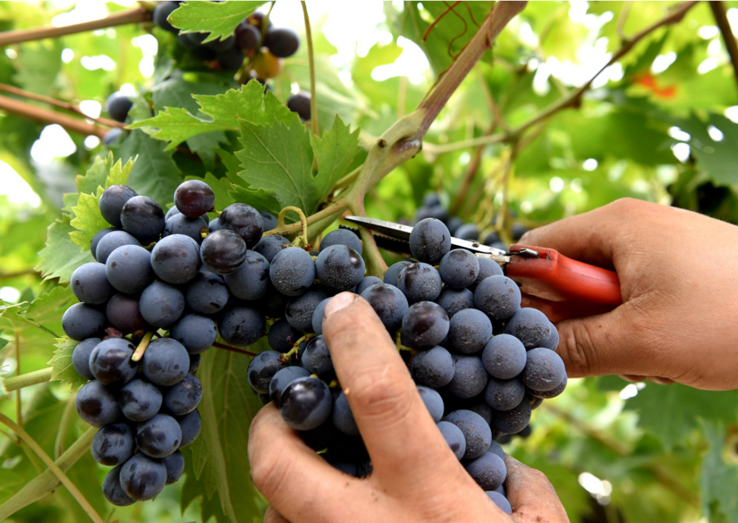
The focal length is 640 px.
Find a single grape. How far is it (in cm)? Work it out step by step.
Pixel: (305, 403)
Edges: (288, 424), (323, 383)
Span in pixels = √((323 − 288)² + (424 − 383)²) = 54 px
Actual span ≈ 1.9 cm
Depth = focal length × actual span ÷ span in pixels = 640 × 1.9 ÷ 54 = 22.5 cm
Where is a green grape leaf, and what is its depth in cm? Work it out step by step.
Pixel: (217, 114)
Edges: (126, 140), (279, 102)
Span in pixels = √((279 − 126)² + (140 − 102)²) = 158 px
Actual span ≈ 7.3 cm
Depth = focal length × actual span ÷ span in pixels = 640 × 7.3 ÷ 158 = 29.6 cm
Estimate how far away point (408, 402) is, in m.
0.216
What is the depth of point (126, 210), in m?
0.251
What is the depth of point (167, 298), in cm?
24.2
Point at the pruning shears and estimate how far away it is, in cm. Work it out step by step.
Pixel: (527, 271)
Edges: (344, 218), (620, 300)
Span in pixels = √((620 − 344)² + (300 − 218)²) = 288 px
Actual span ≈ 13.7 cm
Depth = focal length × actual span ÷ span in pixels = 640 × 13.7 ÷ 288 = 30.4 cm
